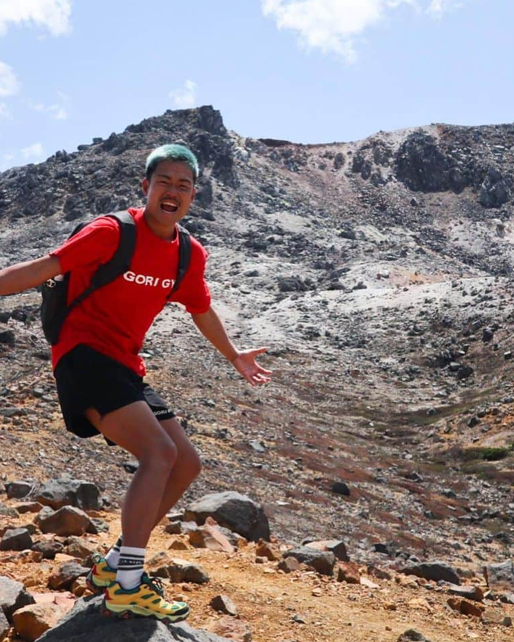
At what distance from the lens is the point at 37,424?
67.6 feet

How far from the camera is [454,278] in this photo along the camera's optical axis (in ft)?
208

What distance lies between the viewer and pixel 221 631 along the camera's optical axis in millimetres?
6140

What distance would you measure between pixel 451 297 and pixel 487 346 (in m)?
8.71

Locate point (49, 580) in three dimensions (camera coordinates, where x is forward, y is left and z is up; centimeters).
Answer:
(709, 169, -211)

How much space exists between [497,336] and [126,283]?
42547 mm

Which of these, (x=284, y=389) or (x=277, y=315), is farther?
(x=277, y=315)

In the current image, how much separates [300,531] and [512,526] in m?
7.71

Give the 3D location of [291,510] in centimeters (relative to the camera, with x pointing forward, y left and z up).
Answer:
(1983, -78, -429)

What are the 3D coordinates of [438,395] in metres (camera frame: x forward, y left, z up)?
(40.96, -8.54, -3.49)

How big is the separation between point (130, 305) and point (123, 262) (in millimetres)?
256

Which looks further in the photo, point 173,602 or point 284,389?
point 284,389

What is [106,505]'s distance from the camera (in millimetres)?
13084

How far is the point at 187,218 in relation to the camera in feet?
250

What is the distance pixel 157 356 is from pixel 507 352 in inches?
676

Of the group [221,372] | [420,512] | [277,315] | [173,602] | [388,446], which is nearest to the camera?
[173,602]

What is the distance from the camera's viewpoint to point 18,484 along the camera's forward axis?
12.1m

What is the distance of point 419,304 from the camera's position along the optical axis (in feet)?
175

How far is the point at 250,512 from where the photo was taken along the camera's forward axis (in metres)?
11.6

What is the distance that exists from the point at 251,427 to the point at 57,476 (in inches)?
555

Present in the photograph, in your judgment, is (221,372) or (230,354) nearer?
(230,354)

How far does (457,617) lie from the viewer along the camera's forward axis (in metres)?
9.21

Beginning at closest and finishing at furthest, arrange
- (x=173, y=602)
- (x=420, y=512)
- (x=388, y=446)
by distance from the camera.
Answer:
1. (x=173, y=602)
2. (x=420, y=512)
3. (x=388, y=446)
